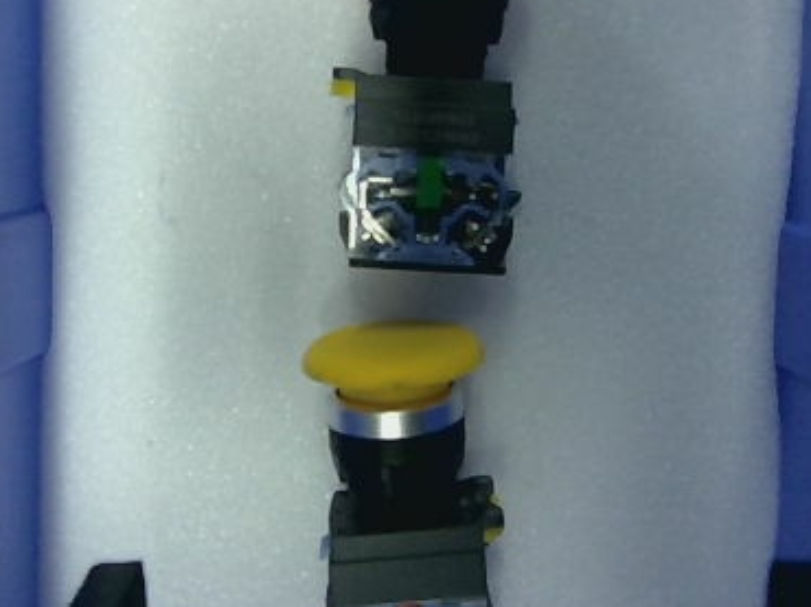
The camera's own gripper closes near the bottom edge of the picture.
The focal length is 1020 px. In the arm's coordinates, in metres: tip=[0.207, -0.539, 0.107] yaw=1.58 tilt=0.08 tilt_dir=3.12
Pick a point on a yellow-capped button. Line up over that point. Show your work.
Yellow-capped button: pixel (393, 520)
Going straight down, the gripper lands at: (448, 482)
Gap right in the picture ≈ -0.012 m
Gap up in the picture ≈ -0.008 m
Picture right, in the arm's axes = (cos(yaw), sin(yaw)) = (cos(1.58), sin(1.58)) = (-0.009, 1.000)
Picture up, in the arm's axes = (-sin(yaw), cos(yaw)) = (-1.000, -0.009)
Move = gap right · picture right + gap up · picture up = -0.012 · (-0.009, 1.000) + (-0.008) · (-1.000, -0.009) = (0.008, -0.012) m
Target = tip + move = (0.207, -0.539) + (0.008, -0.012) = (0.215, -0.551) m
Distance to move = √(0.008² + (-0.012)²) = 0.014 m
Lined up to begin with (within 0.02 m)? 0.014 < 0.02, so yes
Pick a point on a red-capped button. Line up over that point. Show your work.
Red-capped button: pixel (439, 126)
Going straight down, the gripper lands at: (448, 482)
Gap right in the picture ≈ 0.000 m
Gap up in the picture ≈ 0.074 m
Picture right, in the arm's axes = (cos(yaw), sin(yaw)) = (cos(1.58), sin(1.58)) = (-0.009, 1.000)
Picture up, in the arm's axes = (-sin(yaw), cos(yaw)) = (-1.000, -0.009)
Move = gap right · picture right + gap up · picture up = 0.000 · (-0.009, 1.000) + 0.074 · (-1.000, -0.009) = (-0.074, -0.001) m
Target = tip + move = (0.207, -0.539) + (-0.074, -0.001) = (0.133, -0.540) m
Distance to move = √((-0.074)² + (-0.001)²) = 0.074 m
Lined up to begin with (within 0.02 m)? 0.074 ≥ 0.02, so no
